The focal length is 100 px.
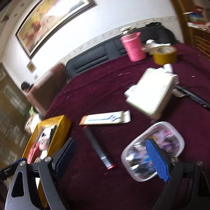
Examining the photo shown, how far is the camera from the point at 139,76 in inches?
13.57

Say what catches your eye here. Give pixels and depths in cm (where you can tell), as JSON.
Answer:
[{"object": "black marker", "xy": [198, 100]}, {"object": "person", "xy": [25, 86]}, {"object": "yellow tape roll", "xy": [165, 55], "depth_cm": 29.5}, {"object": "orange-and-white carton", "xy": [106, 119], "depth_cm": 24.8}, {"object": "beige box", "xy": [152, 92], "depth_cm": 18.3}, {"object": "pink bottle", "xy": [132, 47], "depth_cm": 40.2}]

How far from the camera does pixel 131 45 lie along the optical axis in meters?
0.399

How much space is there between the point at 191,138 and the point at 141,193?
134 millimetres

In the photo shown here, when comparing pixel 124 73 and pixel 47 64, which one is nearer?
pixel 124 73

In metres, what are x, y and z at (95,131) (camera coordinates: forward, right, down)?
(0.261, -0.025, 0.069)

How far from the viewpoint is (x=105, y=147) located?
211 millimetres

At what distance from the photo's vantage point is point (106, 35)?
4.454 feet

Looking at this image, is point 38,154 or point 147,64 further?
point 147,64

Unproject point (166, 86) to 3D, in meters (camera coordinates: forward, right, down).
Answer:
(0.168, 0.122, -0.039)

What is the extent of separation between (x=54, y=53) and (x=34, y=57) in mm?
669

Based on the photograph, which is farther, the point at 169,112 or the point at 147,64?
the point at 147,64

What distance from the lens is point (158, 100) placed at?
0.170m

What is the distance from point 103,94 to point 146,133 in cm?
24.8

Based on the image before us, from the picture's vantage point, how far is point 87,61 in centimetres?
148.0

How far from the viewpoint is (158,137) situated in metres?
0.136

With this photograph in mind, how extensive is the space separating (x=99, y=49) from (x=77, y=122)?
1.369 metres

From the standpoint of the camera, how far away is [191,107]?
16.3 centimetres
